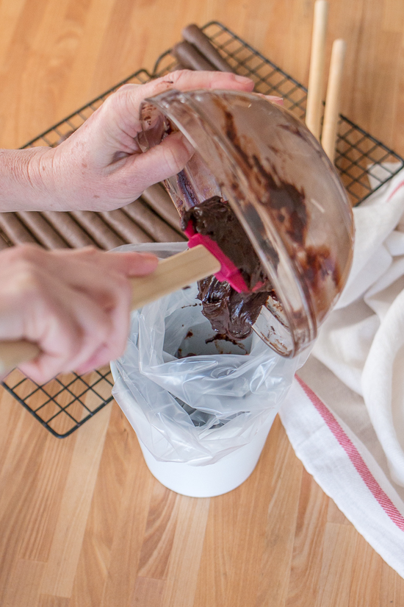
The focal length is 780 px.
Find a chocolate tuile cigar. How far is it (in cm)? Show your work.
Location: (151, 222)
Opposite edges: (128, 204), (180, 241)
Size in the image = √((180 - 128)² + (241 - 204)²) = 64 px
Real size ≈ 6.9 cm
Depth = focal length · real size / size in the image = 780 · 6.9 / 64 = 84.1 cm
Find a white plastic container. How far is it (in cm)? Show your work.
Location: (208, 472)
Opposite edges: (143, 455), (252, 471)
Size in the image = √((252 - 143)² + (471 - 455)²) = 110 px
Real size ≈ 10.3 cm
Depth = focal length · real size / size in the image = 780 · 10.3 / 110 = 73.0 cm
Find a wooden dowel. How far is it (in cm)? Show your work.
Location: (333, 98)
Opposite edges: (330, 159), (340, 38)
Size in the image = √((340 - 330)² + (159 - 38)²) = 121 px
Real size ≈ 13.9 cm
Depth = focal length · real size / size in the image = 780 · 13.9 / 121 = 89.6 cm
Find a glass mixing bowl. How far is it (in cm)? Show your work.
Location: (265, 200)
Opposite edges: (199, 92), (331, 308)
Size in the image = √((331 - 199)² + (308 - 92)²) = 253 px
Real size ≈ 16.3 cm
Depth = focal length · real size / size in the image = 780 · 16.3 / 253 = 50.3 cm
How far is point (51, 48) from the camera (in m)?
1.049
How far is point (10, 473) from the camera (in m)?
0.781
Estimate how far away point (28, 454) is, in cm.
78.9
